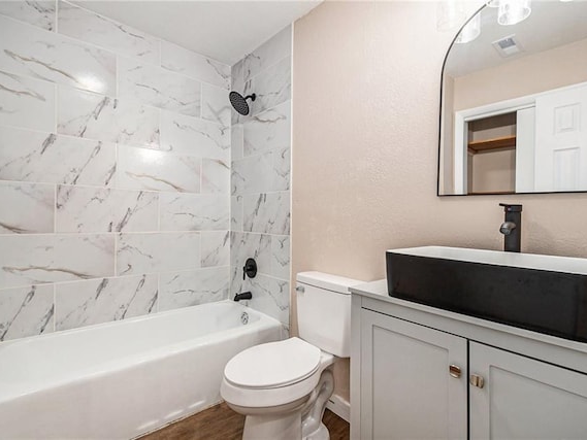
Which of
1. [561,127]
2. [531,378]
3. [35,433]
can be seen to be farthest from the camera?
[35,433]

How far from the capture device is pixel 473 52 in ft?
4.27

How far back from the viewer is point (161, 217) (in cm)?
232

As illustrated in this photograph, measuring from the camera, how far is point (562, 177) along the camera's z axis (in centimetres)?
108

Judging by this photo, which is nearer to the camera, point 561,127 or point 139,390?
point 561,127

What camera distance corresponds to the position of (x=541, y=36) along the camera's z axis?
1136mm

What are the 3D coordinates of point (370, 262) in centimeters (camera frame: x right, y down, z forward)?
(41, 22, 166)

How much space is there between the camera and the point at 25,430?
4.27ft

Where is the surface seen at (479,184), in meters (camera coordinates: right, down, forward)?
(0.75, -0.14, 1.27)

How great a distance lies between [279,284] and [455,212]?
4.27 ft

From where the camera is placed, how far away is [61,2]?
1927 millimetres

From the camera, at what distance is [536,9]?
1.15 meters

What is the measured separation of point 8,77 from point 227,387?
206cm

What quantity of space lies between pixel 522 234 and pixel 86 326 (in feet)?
7.95

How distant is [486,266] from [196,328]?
7.04 ft

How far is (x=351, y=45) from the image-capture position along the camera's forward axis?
1.75 metres

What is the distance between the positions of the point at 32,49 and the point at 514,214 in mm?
2609

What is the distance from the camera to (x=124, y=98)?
2151 mm

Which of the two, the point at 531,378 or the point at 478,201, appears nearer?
the point at 531,378

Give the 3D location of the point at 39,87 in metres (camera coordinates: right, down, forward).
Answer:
(-1.50, -0.79, 1.85)

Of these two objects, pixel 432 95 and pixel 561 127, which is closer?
pixel 561 127

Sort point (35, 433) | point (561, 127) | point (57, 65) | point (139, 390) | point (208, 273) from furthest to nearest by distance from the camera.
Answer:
1. point (208, 273)
2. point (57, 65)
3. point (139, 390)
4. point (35, 433)
5. point (561, 127)

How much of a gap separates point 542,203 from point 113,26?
2630mm
